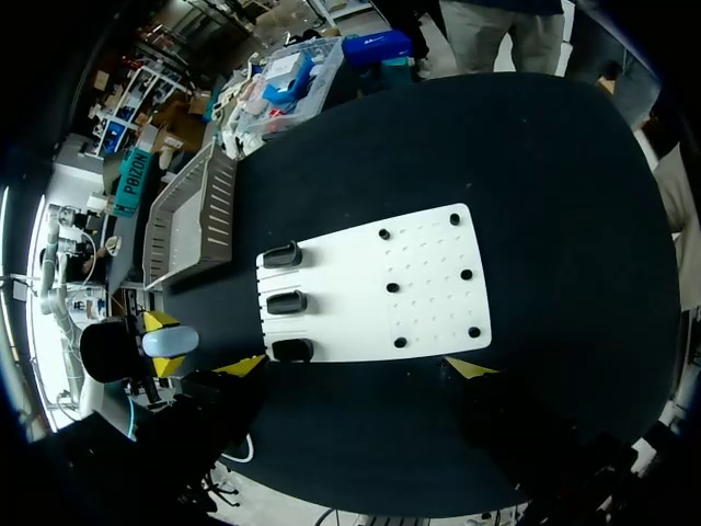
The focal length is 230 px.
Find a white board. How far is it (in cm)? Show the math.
Location: (354, 320)
Edge pixels: (360, 226), (383, 359)
Apparent size = √((383 − 360)² + (359 − 226)²) = 135 px
Physical size ≈ 15.8 cm
Depth = focal length × physical size ÷ apparent size = 230 × 15.8 ÷ 135 = 26.9 cm
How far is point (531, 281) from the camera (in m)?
0.201
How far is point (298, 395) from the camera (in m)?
0.297
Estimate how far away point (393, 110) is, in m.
0.278
